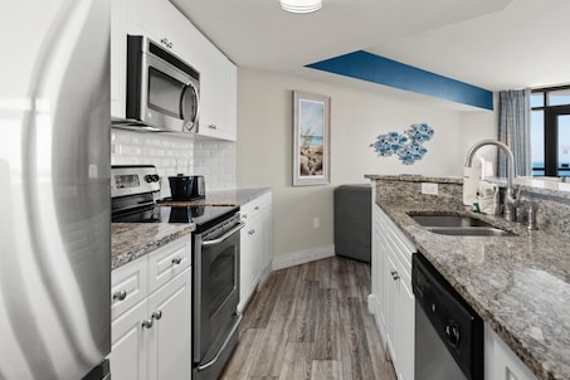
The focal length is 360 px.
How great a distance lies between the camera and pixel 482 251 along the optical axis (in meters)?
1.14

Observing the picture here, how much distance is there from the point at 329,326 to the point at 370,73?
2.86 meters

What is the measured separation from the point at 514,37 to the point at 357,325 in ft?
10.5

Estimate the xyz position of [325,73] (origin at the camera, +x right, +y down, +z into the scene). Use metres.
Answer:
(0.44, -1.26, 3.74)

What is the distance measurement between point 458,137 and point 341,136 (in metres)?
2.82

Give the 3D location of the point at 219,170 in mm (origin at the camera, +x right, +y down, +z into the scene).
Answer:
(-631, -208, 3695)

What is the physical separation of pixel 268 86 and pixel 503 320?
11.9ft

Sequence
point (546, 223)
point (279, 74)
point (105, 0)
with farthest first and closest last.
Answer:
point (279, 74)
point (546, 223)
point (105, 0)

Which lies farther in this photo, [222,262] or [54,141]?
[222,262]

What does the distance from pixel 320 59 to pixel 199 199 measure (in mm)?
1654

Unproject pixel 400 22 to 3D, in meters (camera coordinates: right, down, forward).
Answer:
(0.81, -1.17, 2.32)

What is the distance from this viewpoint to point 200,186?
9.61 ft

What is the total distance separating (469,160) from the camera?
1.90 metres

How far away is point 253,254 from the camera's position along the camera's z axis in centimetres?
303

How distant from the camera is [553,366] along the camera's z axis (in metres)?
0.49

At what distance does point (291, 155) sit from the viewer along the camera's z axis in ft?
13.6

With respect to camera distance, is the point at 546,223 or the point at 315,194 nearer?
the point at 546,223

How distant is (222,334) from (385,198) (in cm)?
142

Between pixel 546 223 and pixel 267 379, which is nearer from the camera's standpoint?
pixel 546 223

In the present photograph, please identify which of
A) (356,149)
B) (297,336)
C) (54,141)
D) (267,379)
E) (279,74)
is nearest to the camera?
(54,141)

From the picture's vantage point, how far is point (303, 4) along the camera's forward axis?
6.64 feet

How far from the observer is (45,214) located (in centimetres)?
68

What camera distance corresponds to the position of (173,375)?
5.25ft
